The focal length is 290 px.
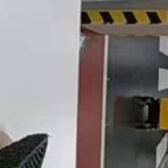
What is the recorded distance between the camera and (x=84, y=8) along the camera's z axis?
2.35 metres

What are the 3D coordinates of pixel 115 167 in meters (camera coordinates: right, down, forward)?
(0.411, 1.055, 3.732)

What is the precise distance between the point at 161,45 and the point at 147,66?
5.905 ft

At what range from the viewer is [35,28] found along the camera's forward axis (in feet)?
1.67

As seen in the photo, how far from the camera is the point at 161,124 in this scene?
4737 millimetres

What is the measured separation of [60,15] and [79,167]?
7.593 feet

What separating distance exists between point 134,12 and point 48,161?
1.81 m

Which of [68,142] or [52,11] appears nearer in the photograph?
[52,11]

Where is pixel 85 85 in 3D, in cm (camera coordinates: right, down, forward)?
(2.3, 1.0, 276.1)

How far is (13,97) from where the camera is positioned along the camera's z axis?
47.0 centimetres

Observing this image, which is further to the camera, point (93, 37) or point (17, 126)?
point (93, 37)

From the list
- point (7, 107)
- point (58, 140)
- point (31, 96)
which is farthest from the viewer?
point (58, 140)

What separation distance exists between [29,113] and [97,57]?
8.288 ft

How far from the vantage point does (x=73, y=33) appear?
2.080 ft

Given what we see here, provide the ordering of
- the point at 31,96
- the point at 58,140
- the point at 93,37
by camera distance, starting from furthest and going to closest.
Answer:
1. the point at 93,37
2. the point at 58,140
3. the point at 31,96

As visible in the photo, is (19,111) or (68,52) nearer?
(19,111)

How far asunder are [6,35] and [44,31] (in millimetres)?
101

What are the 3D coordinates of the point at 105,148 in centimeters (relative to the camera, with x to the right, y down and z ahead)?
(25.1, 73.4, 336.3)

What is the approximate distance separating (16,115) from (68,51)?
0.19 m

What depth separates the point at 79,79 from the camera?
2.65m

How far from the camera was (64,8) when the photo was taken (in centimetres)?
59.2

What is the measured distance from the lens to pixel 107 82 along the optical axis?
333.7cm

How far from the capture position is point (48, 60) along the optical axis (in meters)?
0.55
